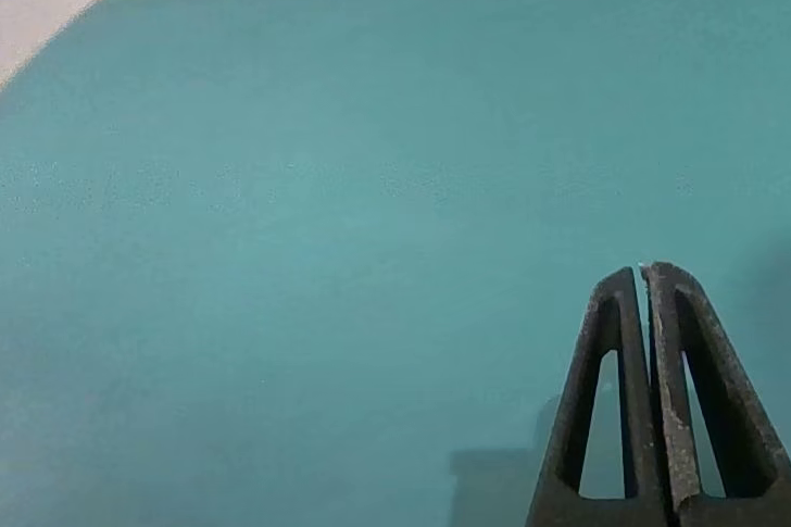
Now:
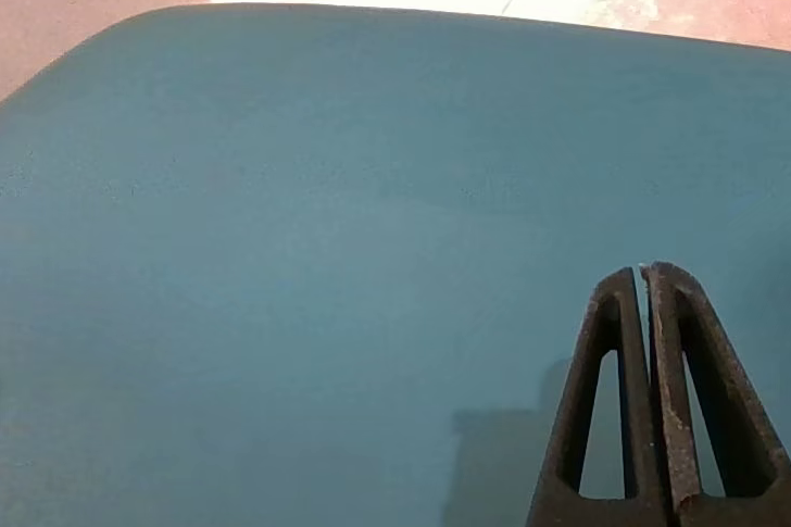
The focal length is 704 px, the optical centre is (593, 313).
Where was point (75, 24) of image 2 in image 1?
hidden
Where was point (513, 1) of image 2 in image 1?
hidden
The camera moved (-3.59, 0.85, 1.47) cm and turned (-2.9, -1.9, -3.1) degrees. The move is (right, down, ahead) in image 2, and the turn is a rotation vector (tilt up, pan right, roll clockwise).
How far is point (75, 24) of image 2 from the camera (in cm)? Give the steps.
Match in image 1: hidden, so can't triangulate
Estimated depth ≈ 107.9 cm
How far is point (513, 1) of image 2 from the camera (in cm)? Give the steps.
Match in image 1: hidden, so can't triangulate
Estimated depth ≈ 136.2 cm
